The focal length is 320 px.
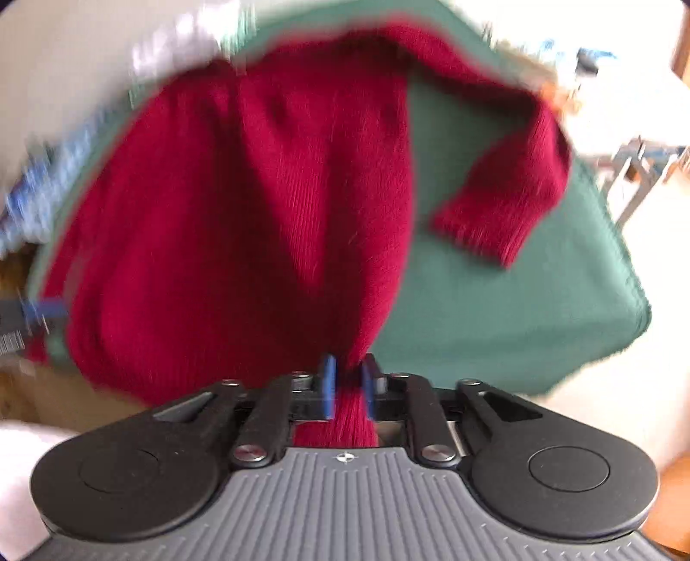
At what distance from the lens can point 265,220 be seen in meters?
0.20

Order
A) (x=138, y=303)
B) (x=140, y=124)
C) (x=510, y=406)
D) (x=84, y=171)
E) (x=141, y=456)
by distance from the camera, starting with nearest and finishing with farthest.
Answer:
(x=141, y=456), (x=510, y=406), (x=138, y=303), (x=140, y=124), (x=84, y=171)

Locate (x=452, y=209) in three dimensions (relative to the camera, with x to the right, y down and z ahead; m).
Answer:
(0.073, -0.054, 0.214)

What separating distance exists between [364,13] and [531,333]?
1.872 feet

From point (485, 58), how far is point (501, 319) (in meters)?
0.33

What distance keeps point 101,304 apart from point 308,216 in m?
0.19

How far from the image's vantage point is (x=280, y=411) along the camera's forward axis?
0.247 ft

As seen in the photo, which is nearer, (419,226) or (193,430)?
(193,430)

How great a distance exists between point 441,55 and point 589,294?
0.897 feet

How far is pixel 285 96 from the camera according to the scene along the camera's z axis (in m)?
0.27

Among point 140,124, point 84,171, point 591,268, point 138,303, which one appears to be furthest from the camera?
point 84,171

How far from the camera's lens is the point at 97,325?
0.687 feet

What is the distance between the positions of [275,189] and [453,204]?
4.92 inches

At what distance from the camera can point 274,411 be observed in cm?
7.5

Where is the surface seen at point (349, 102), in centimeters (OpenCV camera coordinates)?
(0.1, -15.9, 24.8)

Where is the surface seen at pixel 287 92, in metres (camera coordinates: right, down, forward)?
(-0.060, -0.190, 0.269)

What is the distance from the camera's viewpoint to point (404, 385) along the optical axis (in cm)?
9.7

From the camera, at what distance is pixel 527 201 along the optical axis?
0.20m

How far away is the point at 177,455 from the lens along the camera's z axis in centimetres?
5.4

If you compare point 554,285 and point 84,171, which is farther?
point 84,171

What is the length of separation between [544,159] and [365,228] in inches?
5.88

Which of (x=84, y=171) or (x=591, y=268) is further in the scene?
(x=84, y=171)

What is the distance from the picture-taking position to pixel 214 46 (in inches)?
16.16
